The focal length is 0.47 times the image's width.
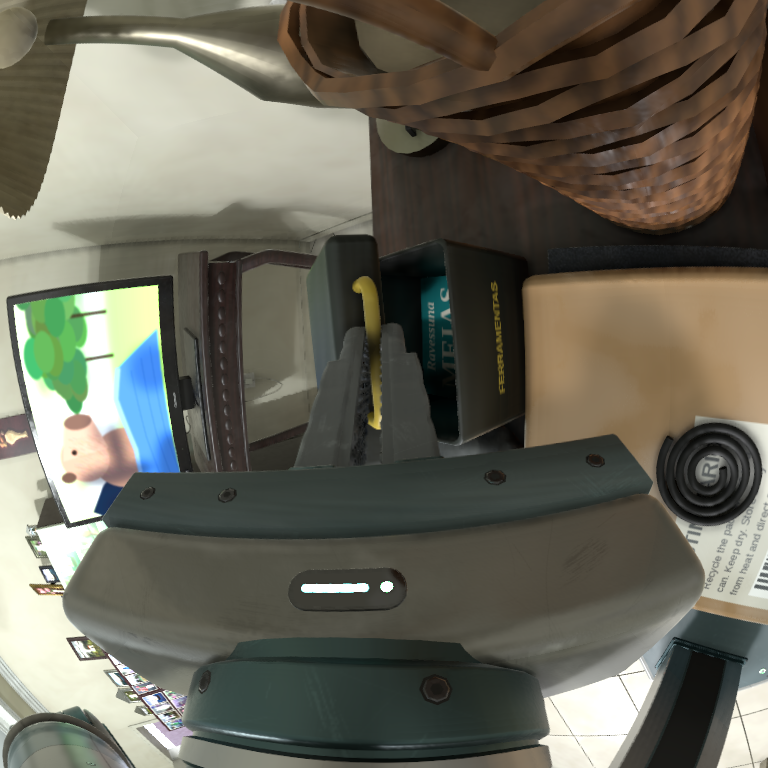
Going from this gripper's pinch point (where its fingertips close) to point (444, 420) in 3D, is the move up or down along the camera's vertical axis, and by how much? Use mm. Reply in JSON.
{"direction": "down", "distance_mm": 55}

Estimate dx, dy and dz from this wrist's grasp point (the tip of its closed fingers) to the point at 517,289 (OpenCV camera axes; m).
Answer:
(0.122, -0.061, 0.092)

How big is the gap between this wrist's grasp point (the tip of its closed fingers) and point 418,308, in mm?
204

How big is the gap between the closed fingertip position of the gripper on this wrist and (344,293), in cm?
3.6

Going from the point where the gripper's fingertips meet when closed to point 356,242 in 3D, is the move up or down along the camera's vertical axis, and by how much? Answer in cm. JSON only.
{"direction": "up", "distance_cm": 6.3}

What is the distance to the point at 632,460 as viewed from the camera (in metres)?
0.068

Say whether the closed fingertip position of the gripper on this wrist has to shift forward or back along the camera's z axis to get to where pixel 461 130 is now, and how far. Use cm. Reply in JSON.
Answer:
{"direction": "back", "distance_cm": 11.6}

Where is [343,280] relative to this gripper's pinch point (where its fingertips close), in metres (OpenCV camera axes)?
(-0.019, -0.039, 0.001)

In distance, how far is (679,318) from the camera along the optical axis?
0.566 ft

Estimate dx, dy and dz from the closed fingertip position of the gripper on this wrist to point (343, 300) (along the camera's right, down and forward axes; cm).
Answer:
(-1.9, -2.7, 0.2)

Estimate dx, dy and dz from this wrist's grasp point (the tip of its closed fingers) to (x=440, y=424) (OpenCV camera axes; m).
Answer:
(0.053, 0.057, 0.103)

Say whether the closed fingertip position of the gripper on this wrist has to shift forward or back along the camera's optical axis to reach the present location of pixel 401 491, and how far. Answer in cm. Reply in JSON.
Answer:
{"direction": "back", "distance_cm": 13.6}

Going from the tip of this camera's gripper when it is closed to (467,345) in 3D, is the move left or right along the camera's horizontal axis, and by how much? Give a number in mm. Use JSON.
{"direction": "right", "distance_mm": 64}

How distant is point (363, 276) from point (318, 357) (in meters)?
0.113

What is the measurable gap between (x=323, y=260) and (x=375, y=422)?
4.14 inches

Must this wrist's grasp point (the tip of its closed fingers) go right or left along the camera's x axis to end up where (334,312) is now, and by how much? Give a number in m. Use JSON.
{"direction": "left", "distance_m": 0.025}

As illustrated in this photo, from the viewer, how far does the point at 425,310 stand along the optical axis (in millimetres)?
376

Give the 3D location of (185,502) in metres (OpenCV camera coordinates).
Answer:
(-0.046, 0.027, 0.072)

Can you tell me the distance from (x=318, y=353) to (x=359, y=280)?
109 millimetres

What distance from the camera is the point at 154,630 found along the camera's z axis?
4.3 centimetres
